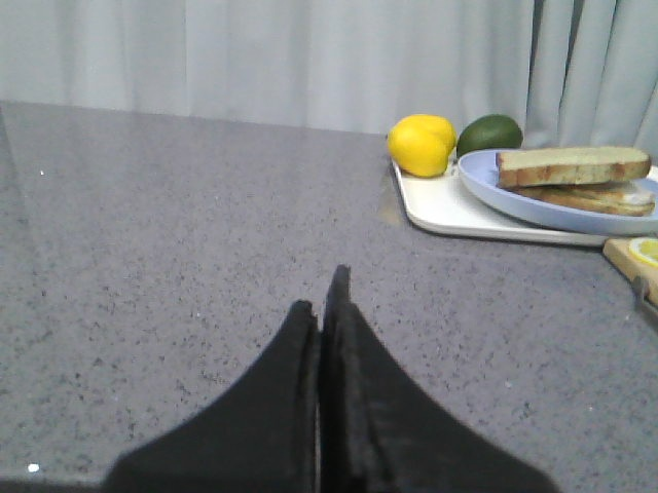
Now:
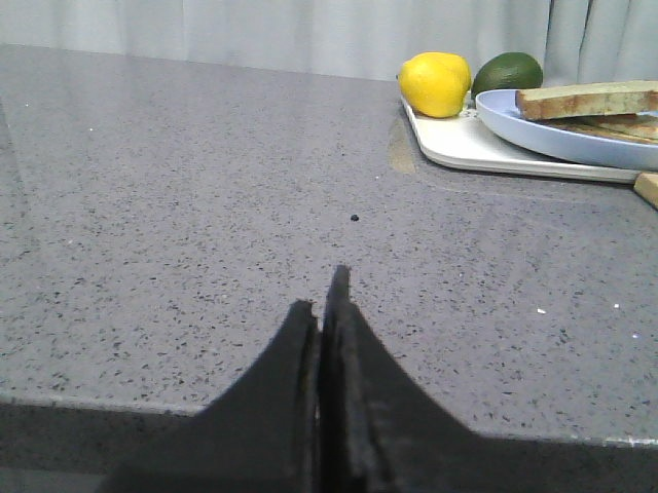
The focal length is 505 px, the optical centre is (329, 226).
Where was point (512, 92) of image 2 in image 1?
[493, 154]
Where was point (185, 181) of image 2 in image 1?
[190, 252]
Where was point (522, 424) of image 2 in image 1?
out of view
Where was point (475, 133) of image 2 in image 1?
[458, 193]
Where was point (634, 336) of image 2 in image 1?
[591, 408]
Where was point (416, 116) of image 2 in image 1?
[404, 176]
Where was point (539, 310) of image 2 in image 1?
[506, 384]
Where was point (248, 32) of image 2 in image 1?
[247, 91]
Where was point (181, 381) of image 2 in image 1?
hidden
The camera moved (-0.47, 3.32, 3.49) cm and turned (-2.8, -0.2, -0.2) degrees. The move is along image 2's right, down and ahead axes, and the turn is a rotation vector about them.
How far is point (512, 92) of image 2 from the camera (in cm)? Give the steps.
Match in image 1: (493, 154)
Lens distortion: small
Without the rotation = (493, 154) rotated by (2.8, 0.2, 0.2) degrees = (497, 129)
Disparity in y = 129 - 92 = 37 px
Pixels from centre = 129 - 226 = -97 px
Depth = (focal length · move down - pixels from centre · move ahead) / disparity = (505 · 3.32 - (-97) · 3.49) / 37 = (1676.6 - (-338.53)) / 37 = 2015.13 / 37 = 54.5 cm
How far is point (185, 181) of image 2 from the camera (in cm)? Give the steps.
Match in image 1: (190, 252)
Lens distortion: small
Without the rotation = (190, 252) rotated by (2.8, 0.2, 0.2) degrees = (192, 227)
Disparity in y = 227 - 181 = 46 px
Pixels from centre = 227 - 226 = 1 px
Depth = (focal length · move down - pixels from centre · move ahead) / disparity = (505 · 3.32 - 1 · 3.49) / 46 = (1676.6 - 3.49) / 46 = 1673.11 / 46 = 36.4 cm
